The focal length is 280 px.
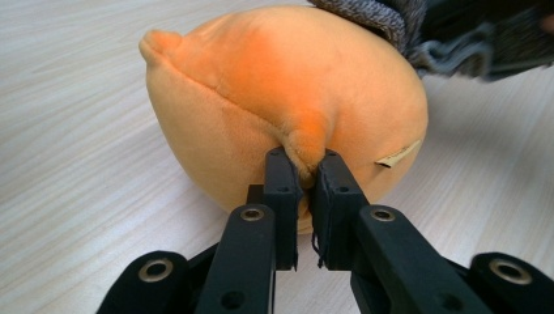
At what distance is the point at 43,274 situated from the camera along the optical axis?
0.14m

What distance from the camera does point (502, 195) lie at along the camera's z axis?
0.20 meters

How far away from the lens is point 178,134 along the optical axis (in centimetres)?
10.9

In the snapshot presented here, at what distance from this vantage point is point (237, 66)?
11.5cm

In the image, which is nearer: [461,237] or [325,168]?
[325,168]

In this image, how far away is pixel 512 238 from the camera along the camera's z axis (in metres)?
0.18

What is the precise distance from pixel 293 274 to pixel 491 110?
24.3 centimetres

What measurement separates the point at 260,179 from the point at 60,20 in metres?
0.30

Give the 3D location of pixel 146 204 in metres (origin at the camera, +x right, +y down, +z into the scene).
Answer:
(-0.077, 0.029, 0.169)

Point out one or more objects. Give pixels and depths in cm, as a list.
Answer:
- orange plush (288, 98): 9.7 cm
- small tan tag (397, 155): 11.4 cm

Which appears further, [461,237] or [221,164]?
[461,237]

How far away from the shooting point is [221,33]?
0.11m

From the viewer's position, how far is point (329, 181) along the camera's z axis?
0.263ft

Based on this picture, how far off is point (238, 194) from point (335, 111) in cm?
4.9

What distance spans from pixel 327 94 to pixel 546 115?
28.8 cm

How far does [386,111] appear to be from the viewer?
109mm

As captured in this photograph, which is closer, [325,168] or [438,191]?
[325,168]

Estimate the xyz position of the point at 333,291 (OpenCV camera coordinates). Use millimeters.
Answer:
(31, 72, 150)
